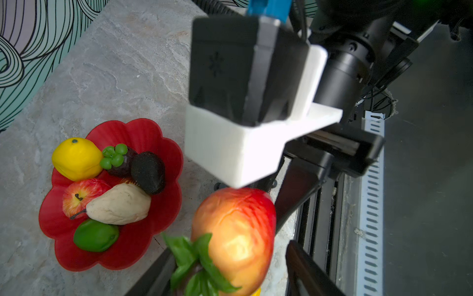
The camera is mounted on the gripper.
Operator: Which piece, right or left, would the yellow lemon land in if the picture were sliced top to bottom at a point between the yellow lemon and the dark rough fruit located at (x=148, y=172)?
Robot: left
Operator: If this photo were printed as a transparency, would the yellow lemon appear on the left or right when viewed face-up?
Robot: left
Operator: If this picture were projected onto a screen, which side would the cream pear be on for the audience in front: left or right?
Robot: left
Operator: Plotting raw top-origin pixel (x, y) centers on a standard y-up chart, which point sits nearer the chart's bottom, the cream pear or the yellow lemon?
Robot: the yellow lemon
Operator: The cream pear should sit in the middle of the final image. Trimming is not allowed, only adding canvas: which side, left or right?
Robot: left
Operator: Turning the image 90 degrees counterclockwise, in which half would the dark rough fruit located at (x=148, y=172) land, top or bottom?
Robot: bottom
